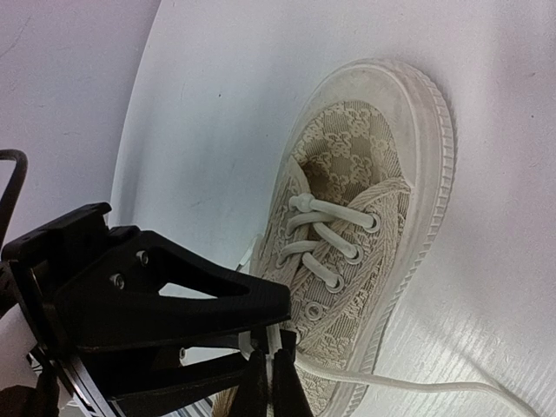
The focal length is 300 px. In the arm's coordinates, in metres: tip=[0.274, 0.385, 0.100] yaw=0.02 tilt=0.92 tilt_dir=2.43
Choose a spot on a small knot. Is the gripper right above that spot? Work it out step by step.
Small knot: pixel (301, 201)
Spot straight below the gripper: (348, 327)
Error right in the image ≈ -0.023 m
Error up in the image ≈ 0.060 m
Image right, in the arm's axes = (cos(yaw), sin(yaw)) = (cos(0.02), sin(0.02)) = (1.000, 0.020)
Image up, in the arm's axes = (-sin(yaw), cos(yaw)) = (-0.020, 1.000)
Move = error right * image right + error up * image up = -0.023 * (1.000, 0.020) + 0.060 * (-0.020, 1.000) = (-0.024, 0.060) m
Goal = tip + move = (0.274, 0.385) + (-0.024, 0.060) = (0.250, 0.445) m
Length of the move = sqrt((-0.024)^2 + 0.060^2) = 0.065 m
Lined up (within 0.02 m)? 0.065 >= 0.02, so no
